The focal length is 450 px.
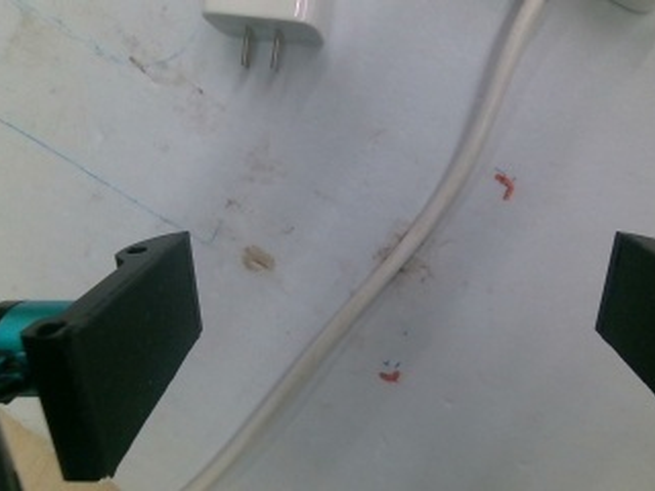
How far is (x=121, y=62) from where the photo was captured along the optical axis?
21.1 cm

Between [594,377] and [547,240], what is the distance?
0.204 ft

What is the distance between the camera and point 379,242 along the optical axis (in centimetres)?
19.4

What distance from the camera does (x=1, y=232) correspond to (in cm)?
23.1

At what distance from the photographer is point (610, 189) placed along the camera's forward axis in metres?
0.173

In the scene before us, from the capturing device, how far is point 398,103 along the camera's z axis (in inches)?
7.38

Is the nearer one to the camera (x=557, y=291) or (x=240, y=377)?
(x=557, y=291)

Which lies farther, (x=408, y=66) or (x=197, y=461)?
(x=197, y=461)

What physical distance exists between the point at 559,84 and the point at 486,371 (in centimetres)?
12.4

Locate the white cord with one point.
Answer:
(406, 246)

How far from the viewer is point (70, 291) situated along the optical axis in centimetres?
22.6

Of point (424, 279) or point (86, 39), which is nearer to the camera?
point (424, 279)

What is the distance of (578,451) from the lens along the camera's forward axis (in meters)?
0.184

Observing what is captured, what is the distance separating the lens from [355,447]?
203 millimetres

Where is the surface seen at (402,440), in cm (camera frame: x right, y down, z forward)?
(3.4, 8.8, 19.9)

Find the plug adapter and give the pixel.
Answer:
[267, 17]

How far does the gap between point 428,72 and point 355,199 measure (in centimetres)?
6.2

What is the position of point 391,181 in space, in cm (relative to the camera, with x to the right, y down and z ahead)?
(2.8, -2.8, 19.1)
